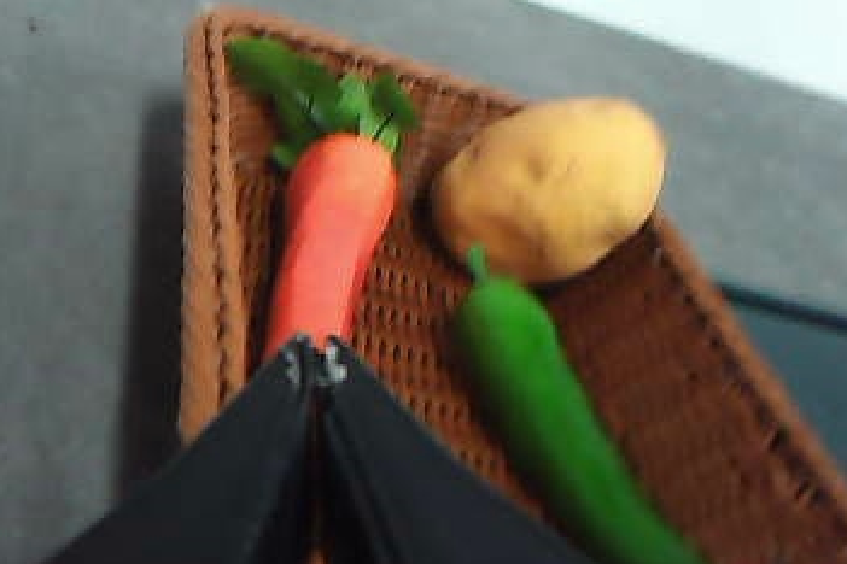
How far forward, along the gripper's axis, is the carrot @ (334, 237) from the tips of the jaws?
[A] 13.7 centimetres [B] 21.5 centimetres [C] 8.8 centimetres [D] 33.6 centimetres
B
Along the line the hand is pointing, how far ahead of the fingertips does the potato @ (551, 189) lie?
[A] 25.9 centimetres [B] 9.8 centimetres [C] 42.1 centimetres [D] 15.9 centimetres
A
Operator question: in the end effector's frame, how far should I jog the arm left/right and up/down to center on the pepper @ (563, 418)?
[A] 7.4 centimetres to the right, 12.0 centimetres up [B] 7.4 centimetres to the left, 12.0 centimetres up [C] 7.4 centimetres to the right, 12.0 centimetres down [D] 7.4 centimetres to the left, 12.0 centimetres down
C
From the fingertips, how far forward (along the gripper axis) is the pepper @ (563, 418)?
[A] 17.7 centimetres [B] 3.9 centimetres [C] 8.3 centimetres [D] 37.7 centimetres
A
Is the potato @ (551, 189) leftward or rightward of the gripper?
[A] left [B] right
B
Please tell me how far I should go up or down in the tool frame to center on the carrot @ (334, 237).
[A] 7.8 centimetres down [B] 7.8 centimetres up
A
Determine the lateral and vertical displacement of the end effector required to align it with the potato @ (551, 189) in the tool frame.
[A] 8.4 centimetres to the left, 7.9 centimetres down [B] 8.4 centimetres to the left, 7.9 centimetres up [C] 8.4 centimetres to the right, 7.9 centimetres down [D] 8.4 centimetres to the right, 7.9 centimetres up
C
